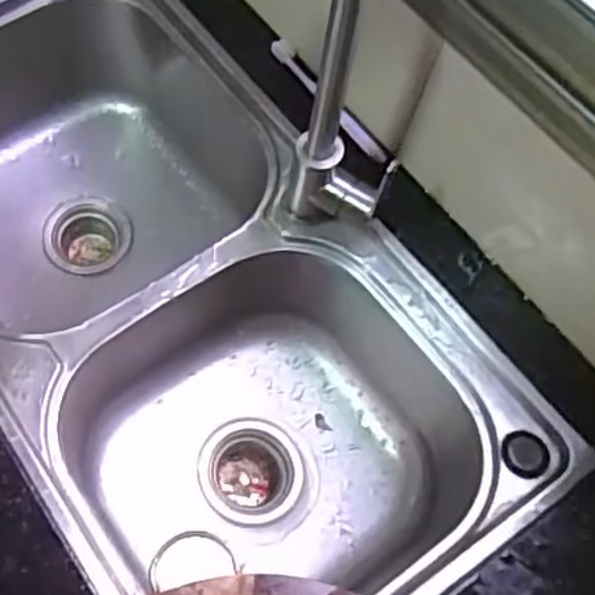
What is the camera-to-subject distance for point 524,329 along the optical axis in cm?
72.9

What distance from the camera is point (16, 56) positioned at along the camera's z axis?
893 millimetres

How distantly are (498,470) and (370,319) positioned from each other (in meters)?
0.223

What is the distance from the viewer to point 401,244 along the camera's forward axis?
72.9 centimetres

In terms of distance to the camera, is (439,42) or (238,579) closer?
(238,579)

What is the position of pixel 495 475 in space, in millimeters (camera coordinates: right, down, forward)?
(159, 147, 665)

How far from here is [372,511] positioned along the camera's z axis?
31.43 inches

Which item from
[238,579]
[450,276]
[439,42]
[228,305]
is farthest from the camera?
[228,305]

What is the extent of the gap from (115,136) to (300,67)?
30.3cm

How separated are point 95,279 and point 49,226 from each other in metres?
0.090

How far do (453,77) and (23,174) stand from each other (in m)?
0.551

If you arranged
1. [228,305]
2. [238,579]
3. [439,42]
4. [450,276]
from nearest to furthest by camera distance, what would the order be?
[238,579] → [439,42] → [450,276] → [228,305]

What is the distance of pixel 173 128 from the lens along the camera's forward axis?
970mm

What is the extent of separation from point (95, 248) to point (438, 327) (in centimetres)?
48.2

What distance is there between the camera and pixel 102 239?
0.979m

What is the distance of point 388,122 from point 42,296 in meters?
0.450

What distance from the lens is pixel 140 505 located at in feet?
2.487

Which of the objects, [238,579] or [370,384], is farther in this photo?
[370,384]

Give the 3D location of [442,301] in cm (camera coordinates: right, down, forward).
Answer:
(12.7, 0.3, 71.9)

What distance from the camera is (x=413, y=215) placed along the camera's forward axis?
2.476 ft

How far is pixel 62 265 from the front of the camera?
90.6cm

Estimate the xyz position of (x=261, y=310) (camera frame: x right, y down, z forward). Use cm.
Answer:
(-4.2, 1.4, 83.6)

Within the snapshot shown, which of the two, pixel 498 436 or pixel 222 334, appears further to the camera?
pixel 222 334
